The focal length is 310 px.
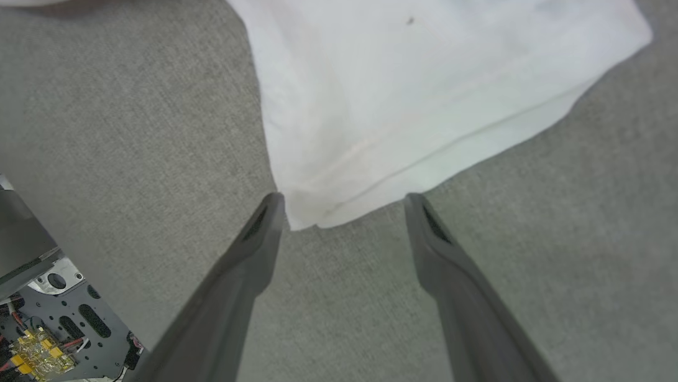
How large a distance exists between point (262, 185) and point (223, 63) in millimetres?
47

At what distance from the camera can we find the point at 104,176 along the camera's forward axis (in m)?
0.129

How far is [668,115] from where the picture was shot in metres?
0.103

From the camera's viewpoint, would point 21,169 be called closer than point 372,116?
No

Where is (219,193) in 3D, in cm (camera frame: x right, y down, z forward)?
(-4.9, 0.1, 12.4)

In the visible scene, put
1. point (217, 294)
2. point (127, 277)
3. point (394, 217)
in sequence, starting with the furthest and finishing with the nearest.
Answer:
1. point (127, 277)
2. point (394, 217)
3. point (217, 294)

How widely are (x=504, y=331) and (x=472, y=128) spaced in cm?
7.0

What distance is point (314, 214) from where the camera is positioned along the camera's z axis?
0.400ft

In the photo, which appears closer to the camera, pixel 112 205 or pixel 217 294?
pixel 217 294

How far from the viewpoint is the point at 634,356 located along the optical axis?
0.134m

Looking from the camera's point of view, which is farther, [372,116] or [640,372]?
[640,372]

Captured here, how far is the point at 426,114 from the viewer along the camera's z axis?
0.107 metres

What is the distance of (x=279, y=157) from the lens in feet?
0.378

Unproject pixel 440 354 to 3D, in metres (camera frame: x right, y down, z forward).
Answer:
(0.046, 0.075, 0.138)

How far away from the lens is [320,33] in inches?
3.95

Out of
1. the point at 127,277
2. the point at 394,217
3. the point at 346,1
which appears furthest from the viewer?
the point at 127,277

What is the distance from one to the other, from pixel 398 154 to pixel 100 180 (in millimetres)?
128

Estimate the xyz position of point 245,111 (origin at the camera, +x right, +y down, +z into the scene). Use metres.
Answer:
(-0.035, -0.030, 0.112)

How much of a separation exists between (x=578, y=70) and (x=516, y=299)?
0.092 metres

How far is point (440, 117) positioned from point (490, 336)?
7.2 cm

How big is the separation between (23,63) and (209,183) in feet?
0.302

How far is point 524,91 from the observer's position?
0.103 m

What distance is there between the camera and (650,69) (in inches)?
3.91
